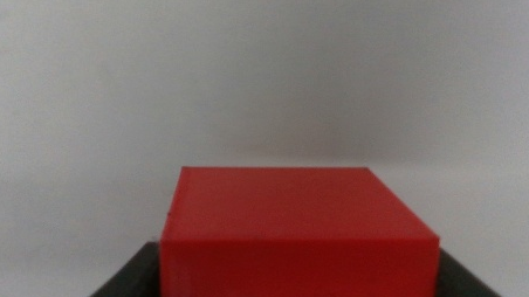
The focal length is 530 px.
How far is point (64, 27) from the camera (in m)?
0.17
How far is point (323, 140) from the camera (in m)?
0.18
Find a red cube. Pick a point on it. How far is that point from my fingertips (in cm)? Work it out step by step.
Where the fingertips would meet: at (287, 289), depth ≈ 11.9 cm
Red cube: at (300, 253), depth ≈ 9.7 cm
Forward = object depth - fingertip depth = 9.7 - 11.9 = -2.2 cm
Right of the fingertips ≈ 0.1 cm
Down from the fingertips ≈ -1.2 cm
Total distance = √(forward² + right² + down²) = √((-2.2)² + 0.1² + (-1.2)²) = 2.5 cm
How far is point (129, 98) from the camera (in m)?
0.18
